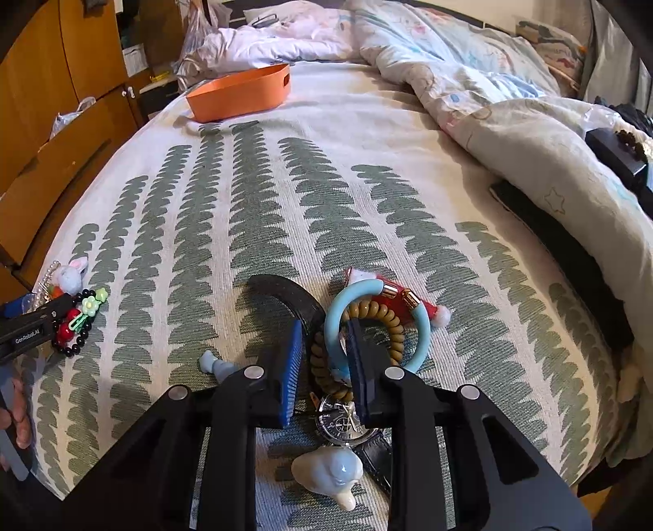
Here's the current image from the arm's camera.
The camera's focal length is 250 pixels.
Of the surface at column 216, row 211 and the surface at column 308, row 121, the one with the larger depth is the surface at column 308, row 121.
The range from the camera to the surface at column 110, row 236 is two hundred twenty-six millimetres.
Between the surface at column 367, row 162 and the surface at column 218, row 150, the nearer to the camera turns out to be the surface at column 367, row 162.
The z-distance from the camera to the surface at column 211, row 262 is one hundred eighty-six millimetres.
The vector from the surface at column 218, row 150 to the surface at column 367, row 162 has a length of two hundred nineteen millimetres.
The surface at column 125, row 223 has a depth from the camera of two hundred thirty-nine millimetres.
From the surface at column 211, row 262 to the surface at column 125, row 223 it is one hundred seventy-two millimetres.
